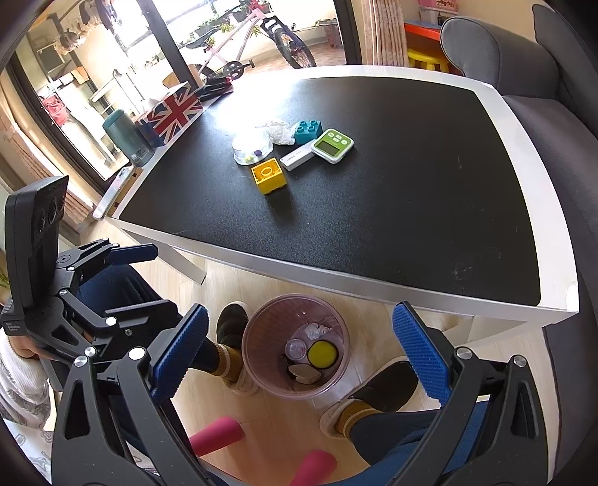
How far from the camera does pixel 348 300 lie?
0.62 meters

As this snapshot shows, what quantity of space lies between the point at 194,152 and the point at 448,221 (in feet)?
1.37

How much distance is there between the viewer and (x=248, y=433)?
18.75 inches

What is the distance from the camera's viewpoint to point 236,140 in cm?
30.2

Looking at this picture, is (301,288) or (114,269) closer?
(114,269)

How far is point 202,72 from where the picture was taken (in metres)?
1.21

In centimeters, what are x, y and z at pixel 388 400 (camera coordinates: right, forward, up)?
(20.4, 40.1, -35.7)

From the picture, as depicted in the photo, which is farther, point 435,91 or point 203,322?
point 435,91

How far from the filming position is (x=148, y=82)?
1.89 meters

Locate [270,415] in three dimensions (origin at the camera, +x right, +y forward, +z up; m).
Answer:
(-0.076, 0.497, -0.473)

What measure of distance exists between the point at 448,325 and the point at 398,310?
569 mm

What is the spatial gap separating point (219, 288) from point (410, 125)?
71.6 centimetres

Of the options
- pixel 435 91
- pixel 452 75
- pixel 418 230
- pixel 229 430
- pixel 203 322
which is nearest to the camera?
pixel 203 322

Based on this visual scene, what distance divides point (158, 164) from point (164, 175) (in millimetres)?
73

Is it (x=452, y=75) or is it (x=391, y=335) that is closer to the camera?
(x=452, y=75)

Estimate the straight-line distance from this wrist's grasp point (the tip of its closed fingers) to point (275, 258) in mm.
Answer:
94

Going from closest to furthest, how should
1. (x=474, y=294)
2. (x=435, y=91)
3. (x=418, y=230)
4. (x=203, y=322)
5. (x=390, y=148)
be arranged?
(x=203, y=322), (x=474, y=294), (x=418, y=230), (x=390, y=148), (x=435, y=91)

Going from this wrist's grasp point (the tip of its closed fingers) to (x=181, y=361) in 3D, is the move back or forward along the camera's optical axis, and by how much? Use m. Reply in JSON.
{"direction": "back", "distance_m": 0.053}

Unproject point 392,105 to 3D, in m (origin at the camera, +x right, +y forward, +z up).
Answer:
(0.153, 0.305, 0.223)

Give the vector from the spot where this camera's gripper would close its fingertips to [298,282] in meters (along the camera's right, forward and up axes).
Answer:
(-0.002, 0.093, -0.003)

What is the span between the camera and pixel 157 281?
0.84m

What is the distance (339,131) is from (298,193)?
0.13 m

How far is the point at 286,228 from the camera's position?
9.11 inches

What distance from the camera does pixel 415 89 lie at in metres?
0.32

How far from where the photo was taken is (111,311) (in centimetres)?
10.7

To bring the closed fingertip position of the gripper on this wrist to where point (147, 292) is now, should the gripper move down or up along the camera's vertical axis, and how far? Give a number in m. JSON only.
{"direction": "down", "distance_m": 0.044}

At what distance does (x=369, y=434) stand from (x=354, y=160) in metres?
0.41
